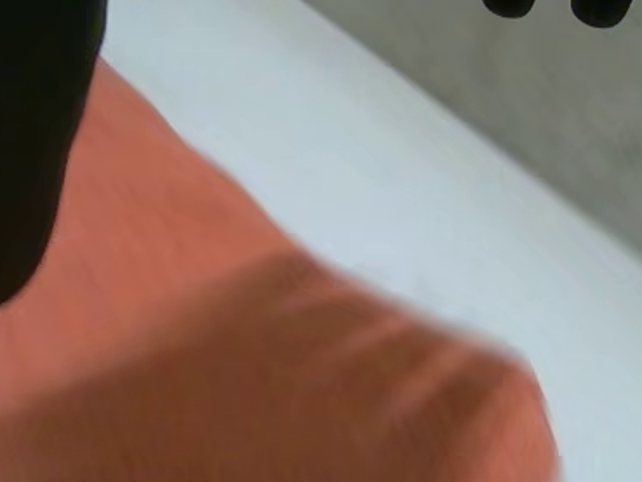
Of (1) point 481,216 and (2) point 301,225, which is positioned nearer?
(2) point 301,225

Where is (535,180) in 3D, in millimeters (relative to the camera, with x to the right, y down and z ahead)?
(204, -58, 640)

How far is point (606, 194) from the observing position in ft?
2.032

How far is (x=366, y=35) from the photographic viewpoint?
2.371ft

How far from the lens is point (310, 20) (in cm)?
70.2

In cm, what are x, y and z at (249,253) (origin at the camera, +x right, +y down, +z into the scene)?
(-2.9, 0.5, 28.9)

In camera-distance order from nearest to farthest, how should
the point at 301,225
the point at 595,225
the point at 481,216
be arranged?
the point at 301,225, the point at 481,216, the point at 595,225

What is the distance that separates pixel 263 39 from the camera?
21.70 inches

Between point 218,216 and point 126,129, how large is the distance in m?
0.066

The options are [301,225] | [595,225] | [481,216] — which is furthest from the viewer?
[595,225]

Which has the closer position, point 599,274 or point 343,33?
point 599,274

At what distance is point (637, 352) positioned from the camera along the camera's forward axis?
413 millimetres

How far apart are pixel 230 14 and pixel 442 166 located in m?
0.210

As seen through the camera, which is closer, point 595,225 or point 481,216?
point 481,216

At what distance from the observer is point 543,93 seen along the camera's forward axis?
0.634 metres

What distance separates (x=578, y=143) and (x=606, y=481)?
1.355 ft

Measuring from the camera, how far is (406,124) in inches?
22.17

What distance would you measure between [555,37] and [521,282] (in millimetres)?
314

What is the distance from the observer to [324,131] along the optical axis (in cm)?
45.0

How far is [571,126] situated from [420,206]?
10.82 inches

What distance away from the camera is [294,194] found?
1.172 feet

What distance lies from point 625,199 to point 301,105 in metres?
0.330

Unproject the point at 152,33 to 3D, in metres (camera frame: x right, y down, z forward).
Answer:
(-0.104, -0.129, 0.441)
